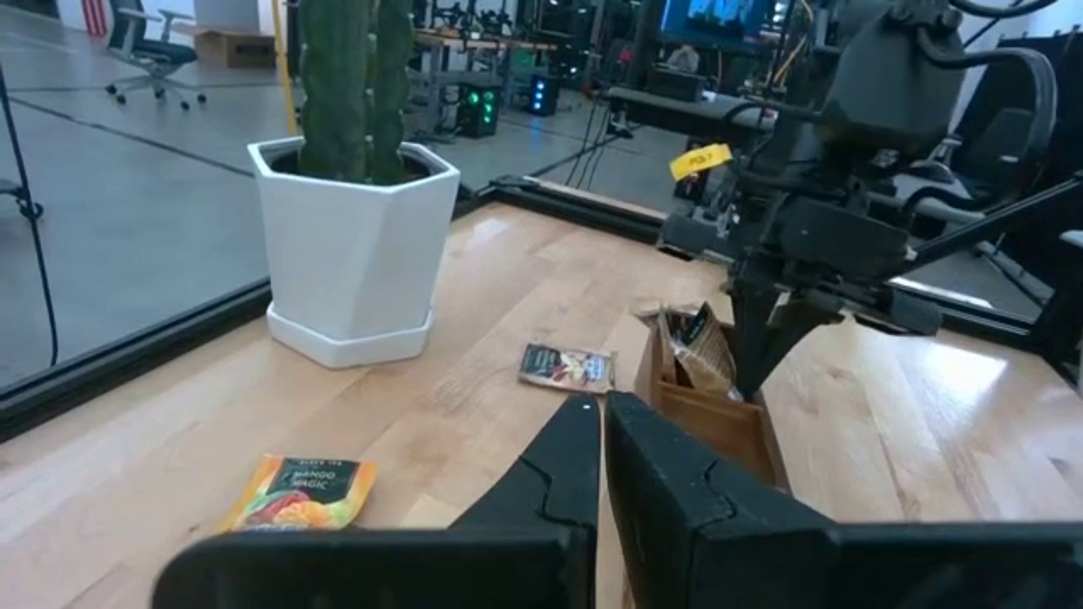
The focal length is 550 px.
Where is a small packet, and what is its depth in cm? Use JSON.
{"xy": [307, 493], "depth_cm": 28.4}
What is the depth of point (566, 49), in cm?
396.5
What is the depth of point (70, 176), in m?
2.487
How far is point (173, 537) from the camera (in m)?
0.258
